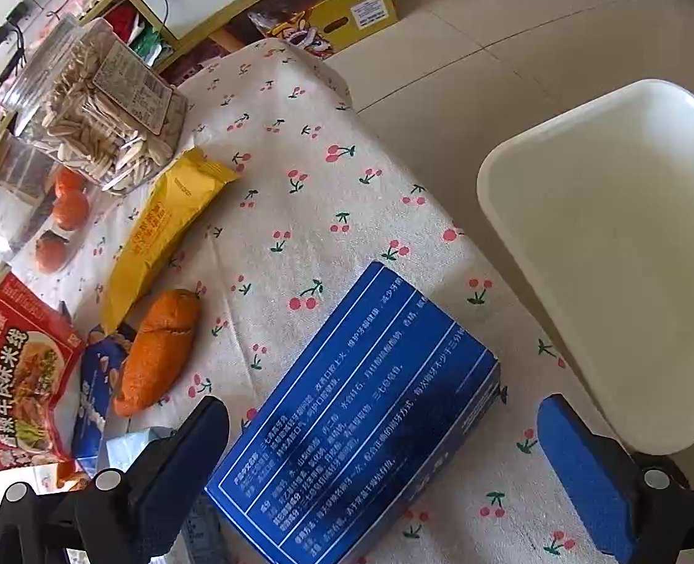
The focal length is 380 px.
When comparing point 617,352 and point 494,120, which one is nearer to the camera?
point 617,352

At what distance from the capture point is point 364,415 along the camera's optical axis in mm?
115

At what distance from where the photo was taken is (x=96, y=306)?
0.255 metres

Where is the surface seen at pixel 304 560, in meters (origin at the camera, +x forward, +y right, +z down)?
(0.102, -0.017, 0.092)

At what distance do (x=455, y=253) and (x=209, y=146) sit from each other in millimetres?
190

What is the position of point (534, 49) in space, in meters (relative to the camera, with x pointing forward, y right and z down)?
(0.556, 0.338, -0.444)

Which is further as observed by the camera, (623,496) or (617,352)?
(617,352)

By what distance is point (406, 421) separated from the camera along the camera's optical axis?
111 millimetres

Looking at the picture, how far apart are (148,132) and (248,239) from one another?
0.138m

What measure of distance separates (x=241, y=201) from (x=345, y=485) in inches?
6.66

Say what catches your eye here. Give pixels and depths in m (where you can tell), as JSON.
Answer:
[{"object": "yellow snack bag", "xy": [162, 225], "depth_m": 0.231}, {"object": "blue box", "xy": [354, 417], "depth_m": 0.116}, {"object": "red noodle bowl", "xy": [17, 380]}, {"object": "orange plush carrot", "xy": [159, 349], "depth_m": 0.187}, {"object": "white bin", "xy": [651, 256], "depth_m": 0.318}]

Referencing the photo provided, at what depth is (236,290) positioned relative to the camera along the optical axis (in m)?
0.199

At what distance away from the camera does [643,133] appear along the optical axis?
0.772 feet

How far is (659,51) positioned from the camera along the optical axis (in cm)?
45.8

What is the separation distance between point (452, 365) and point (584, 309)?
0.300 meters

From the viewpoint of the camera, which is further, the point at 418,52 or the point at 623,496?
the point at 418,52

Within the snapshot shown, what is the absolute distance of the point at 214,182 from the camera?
208 millimetres

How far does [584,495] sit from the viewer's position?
6.8cm
